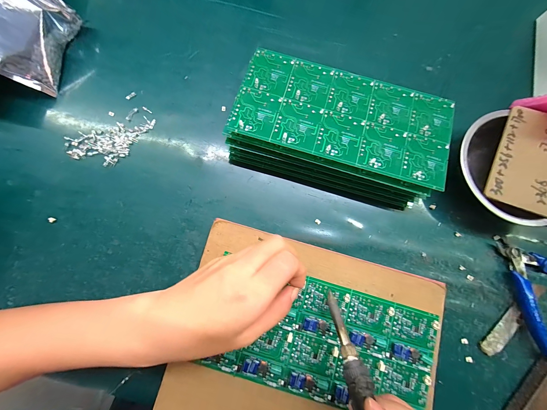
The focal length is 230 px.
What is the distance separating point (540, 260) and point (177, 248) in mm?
415

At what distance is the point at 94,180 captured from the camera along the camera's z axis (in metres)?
0.279

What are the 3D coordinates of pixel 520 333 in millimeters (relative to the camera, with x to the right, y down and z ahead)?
(274, 142, 259)

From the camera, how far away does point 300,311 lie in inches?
9.10

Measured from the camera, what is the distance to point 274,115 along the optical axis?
243 mm

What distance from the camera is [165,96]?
30.1 cm

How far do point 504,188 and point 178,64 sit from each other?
1.360 feet

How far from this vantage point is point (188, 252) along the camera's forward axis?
0.267 metres

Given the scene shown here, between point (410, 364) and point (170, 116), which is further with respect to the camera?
point (170, 116)

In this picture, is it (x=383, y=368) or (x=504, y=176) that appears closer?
(x=383, y=368)

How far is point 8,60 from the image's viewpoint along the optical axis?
26.8 centimetres

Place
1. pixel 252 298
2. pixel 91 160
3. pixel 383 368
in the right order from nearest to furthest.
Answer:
pixel 252 298, pixel 383 368, pixel 91 160

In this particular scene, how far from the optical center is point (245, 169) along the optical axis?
285 millimetres

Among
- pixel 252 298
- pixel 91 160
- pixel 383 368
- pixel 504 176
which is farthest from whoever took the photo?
pixel 91 160

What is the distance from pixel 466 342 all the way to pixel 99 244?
0.420 m

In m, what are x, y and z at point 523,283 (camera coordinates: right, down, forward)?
(0.275, 0.086, 0.257)

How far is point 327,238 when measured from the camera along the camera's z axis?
0.271 m

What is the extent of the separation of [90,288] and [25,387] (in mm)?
1102

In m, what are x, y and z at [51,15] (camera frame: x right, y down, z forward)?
(-0.272, -0.233, 0.287)

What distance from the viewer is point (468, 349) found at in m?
0.255

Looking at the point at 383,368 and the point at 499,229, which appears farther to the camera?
the point at 499,229

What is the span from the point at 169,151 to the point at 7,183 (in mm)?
187

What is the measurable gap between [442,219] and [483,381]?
175 millimetres
